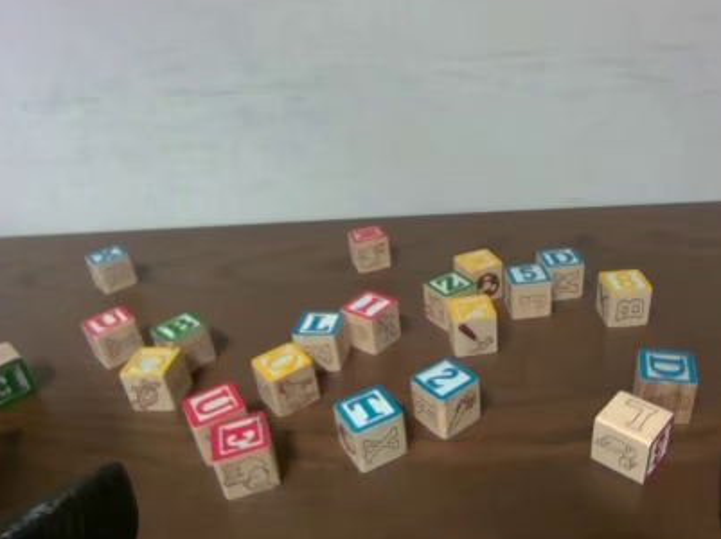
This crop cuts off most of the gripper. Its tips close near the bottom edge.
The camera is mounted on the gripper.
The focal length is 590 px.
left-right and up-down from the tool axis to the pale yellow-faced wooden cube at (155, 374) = left 17.0 centimetres / down 12.1 centimetres
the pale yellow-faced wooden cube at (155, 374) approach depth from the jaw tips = 24.0 centimetres
